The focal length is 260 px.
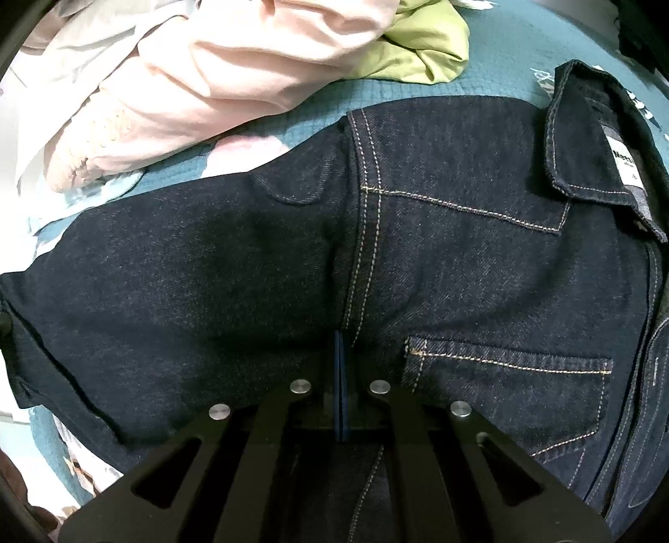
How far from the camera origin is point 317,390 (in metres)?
0.08

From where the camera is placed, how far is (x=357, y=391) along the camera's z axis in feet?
0.27

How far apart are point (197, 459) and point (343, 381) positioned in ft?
0.18

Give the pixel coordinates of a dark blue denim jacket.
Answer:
(460, 271)

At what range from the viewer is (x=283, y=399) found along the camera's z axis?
74mm

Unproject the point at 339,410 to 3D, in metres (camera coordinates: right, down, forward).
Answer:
(0.002, 0.044, 0.075)

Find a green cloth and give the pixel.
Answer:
[418, 46]

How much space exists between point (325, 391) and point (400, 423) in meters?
0.03

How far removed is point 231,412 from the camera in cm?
6.7

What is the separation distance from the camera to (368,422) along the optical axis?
68 mm

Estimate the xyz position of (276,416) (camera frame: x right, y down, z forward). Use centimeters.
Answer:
(-1.7, 4.2, 6.6)

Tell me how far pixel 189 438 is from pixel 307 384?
44 millimetres

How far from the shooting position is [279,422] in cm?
6.3

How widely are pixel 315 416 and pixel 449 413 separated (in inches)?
1.66

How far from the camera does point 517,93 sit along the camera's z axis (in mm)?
192

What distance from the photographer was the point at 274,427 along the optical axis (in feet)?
0.20

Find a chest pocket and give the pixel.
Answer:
[502,376]
